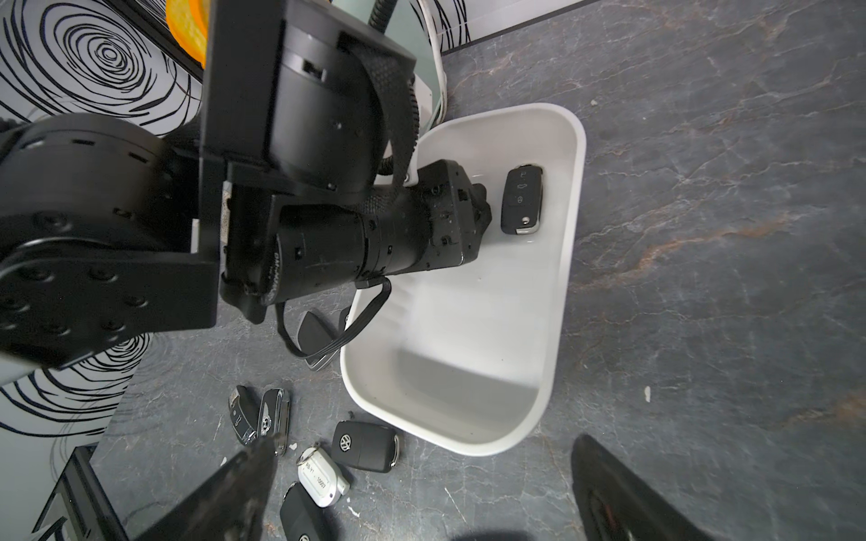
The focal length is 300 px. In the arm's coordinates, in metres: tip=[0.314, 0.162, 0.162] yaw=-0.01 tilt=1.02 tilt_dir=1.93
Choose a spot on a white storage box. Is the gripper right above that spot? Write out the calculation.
White storage box: at (449, 365)
Going straight down, the gripper lands at: (509, 437)
Offset right in the image ≈ -0.065 m
Offset up in the image ≈ 0.050 m
Image right, in the arm's axes = (cos(yaw), sin(yaw)) = (cos(-0.01), sin(-0.01)) = (1.000, -0.010)
Image up, in the arm's axes = (-sin(yaw), cos(yaw)) = (0.010, 1.000)
Move = offset right × image right + offset up × image up = -0.065 × (1.000, -0.010) + 0.050 × (0.010, 1.000) = (-0.065, 0.051) m
Goal = tip + move = (0.314, 0.162) + (-0.065, 0.051) = (0.249, 0.213) m
Length of the move = √((-0.065)² + 0.051²) = 0.083 m
Lined up (within 0.02 m)? 0.083 ≥ 0.02, so no
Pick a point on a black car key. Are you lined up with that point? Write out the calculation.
Black car key: at (521, 198)
Going straight down, the gripper lands at: (509, 437)
Offset right in the image ≈ 0.018 m
Offset up in the image ≈ 0.177 m
Image right, in the arm's axes = (cos(yaw), sin(yaw)) = (cos(-0.01), sin(-0.01)) = (1.000, -0.010)
Image up, in the arm's axes = (-sin(yaw), cos(yaw)) = (0.010, 1.000)
Move = offset right × image right + offset up × image up = 0.018 × (1.000, -0.010) + 0.177 × (0.010, 1.000) = (0.020, 0.177) m
Goal = tip + move = (0.314, 0.162) + (0.020, 0.177) = (0.334, 0.339) m
Length of the move = √(0.020² + 0.177²) = 0.178 m
Lined up (within 0.02 m)? 0.178 ≥ 0.02, so no
